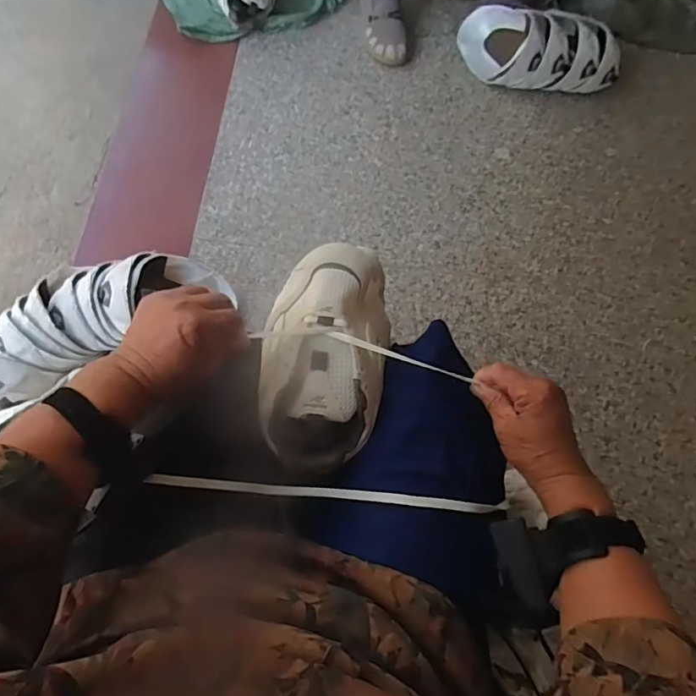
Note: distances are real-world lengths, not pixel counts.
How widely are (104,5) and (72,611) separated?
1422mm

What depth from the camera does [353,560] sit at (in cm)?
41.6

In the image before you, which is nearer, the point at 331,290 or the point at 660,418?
the point at 331,290

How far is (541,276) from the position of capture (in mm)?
1066

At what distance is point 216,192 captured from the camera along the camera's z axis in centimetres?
106.7

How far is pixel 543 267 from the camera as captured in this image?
3.521ft

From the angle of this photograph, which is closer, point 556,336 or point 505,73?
point 556,336

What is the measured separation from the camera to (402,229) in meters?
1.08

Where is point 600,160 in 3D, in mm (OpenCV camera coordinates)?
(582, -433, 1218)

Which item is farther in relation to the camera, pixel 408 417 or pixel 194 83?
pixel 194 83

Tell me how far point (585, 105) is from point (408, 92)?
1.431ft

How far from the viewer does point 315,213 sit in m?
1.07

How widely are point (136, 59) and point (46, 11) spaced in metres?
0.57

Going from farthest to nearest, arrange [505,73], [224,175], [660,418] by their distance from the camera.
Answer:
[505,73] > [224,175] > [660,418]

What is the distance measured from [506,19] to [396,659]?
4.458 feet

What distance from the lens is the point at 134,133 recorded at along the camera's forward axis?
1.11 m

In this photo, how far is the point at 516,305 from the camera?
40.68 inches

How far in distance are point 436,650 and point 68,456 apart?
1.001ft

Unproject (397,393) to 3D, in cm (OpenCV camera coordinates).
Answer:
(4.7, 4.5, 48.8)

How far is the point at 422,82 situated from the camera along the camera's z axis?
1.25 metres

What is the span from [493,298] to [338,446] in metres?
0.67

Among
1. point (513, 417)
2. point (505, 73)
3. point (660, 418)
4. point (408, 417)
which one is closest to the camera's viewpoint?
point (513, 417)

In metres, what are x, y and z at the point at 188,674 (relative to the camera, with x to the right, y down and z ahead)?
(-0.080, 0.162, 0.241)
